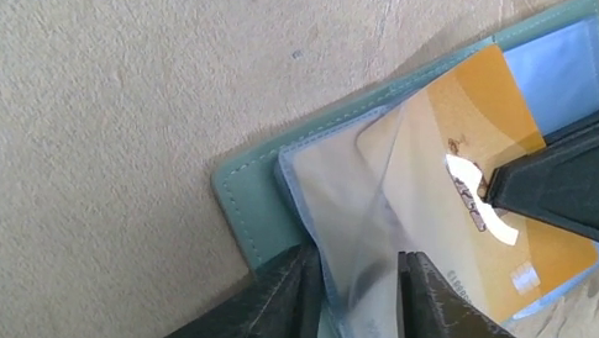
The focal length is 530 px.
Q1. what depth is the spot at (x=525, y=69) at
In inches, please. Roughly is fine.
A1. 7 inches

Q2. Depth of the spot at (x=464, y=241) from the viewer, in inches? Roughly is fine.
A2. 6 inches

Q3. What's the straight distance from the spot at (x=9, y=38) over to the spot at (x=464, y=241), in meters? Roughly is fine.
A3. 0.13 meters

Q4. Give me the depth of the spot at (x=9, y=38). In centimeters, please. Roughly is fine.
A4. 12 centimeters

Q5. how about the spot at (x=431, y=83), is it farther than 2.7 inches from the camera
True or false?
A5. true

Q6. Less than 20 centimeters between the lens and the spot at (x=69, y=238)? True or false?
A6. true

